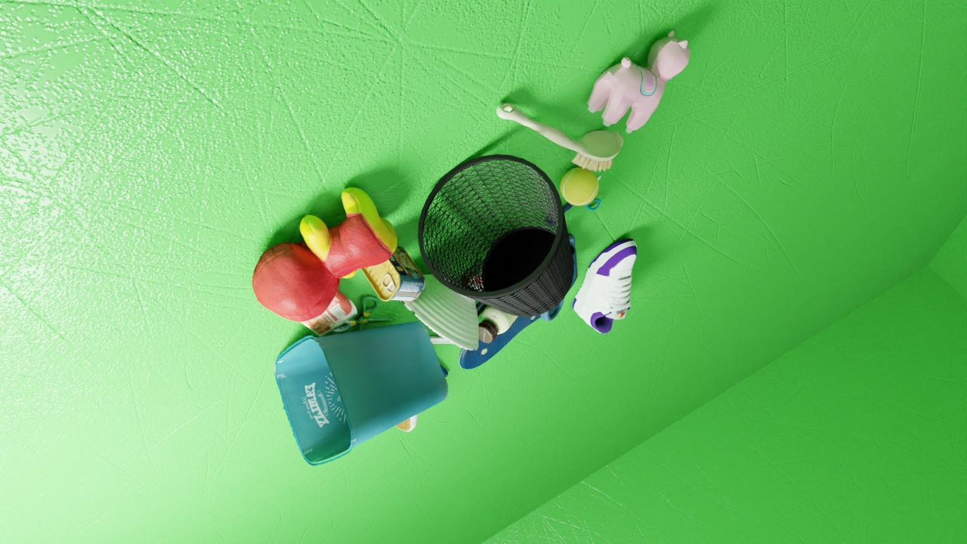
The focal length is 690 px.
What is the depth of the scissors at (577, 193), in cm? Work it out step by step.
Opposite edges: (579, 168), (579, 208)
Real size across the line of sight ≈ 7.2 cm
Apparent size = 208 - 168 = 40 px
Depth = focal length * real size / apparent size = 690 * 7.2 / 40 = 124.2 cm
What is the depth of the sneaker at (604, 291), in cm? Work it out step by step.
Opposite edges: (632, 239), (592, 328)
Real size across the line of sight ≈ 21.3 cm
Apparent size = sqrt((632 - 592)^2 + (328 - 239)^2) = 98 px
Depth = focal length * real size / apparent size = 690 * 21.3 / 98 = 150.0 cm
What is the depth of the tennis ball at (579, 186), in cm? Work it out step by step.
Opposite edges: (559, 187), (599, 187)
Real size across the line of sight ≈ 6.8 cm
Apparent size = 599 - 559 = 40 px
Depth = focal length * real size / apparent size = 690 * 6.8 / 40 = 117.3 cm
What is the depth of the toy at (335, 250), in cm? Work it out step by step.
Opposite edges: (262, 305), (378, 211)
Real size across the line of sight ≈ 21.1 cm
Apparent size = sqrt((378 - 262)^2 + (305 - 211)^2) = 149 px
Depth = focal length * real size / apparent size = 690 * 21.1 / 149 = 97.7 cm
